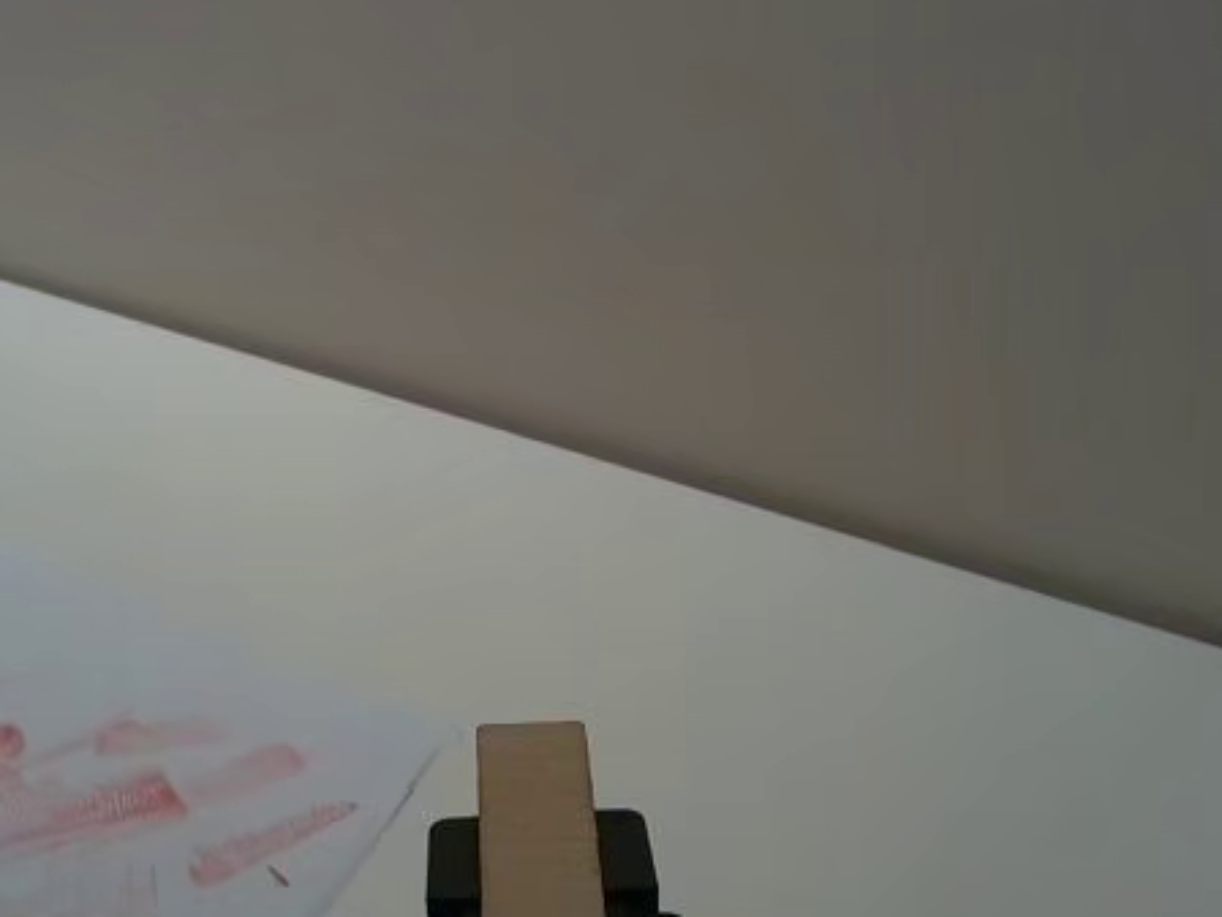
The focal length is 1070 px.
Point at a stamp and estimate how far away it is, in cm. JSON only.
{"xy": [540, 882], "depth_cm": 14.9}
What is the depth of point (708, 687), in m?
0.30
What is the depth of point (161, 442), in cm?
39.0
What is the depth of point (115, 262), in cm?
47.0
